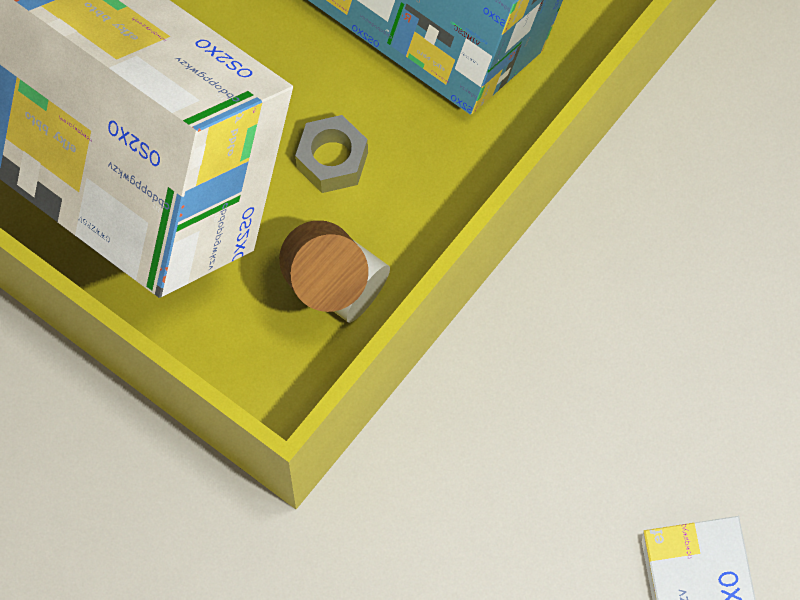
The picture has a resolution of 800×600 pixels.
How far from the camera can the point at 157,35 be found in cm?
155.6

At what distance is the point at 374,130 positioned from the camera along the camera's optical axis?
171.1 centimetres

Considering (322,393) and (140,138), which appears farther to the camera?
(322,393)

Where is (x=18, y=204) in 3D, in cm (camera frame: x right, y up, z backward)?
(-19.2, 4.8, -170.0)

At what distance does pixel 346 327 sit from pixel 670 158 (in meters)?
0.187

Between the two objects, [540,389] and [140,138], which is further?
[540,389]

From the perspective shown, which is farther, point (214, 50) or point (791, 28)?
point (791, 28)

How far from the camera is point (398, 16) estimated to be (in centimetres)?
167.5

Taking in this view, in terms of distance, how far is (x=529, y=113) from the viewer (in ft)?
5.620

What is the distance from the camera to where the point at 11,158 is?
62.76 inches

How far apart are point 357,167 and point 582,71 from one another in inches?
5.09

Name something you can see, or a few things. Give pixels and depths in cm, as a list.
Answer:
- cylinder (323, 266): 160.7 cm

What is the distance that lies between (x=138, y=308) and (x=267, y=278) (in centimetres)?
6.6

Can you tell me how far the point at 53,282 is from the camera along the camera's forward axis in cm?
160.8

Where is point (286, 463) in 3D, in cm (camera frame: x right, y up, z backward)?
(-5.3, -7.6, -157.9)

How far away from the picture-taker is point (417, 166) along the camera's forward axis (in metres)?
1.704

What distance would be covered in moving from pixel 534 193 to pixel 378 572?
201 millimetres

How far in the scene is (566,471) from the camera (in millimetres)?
1649
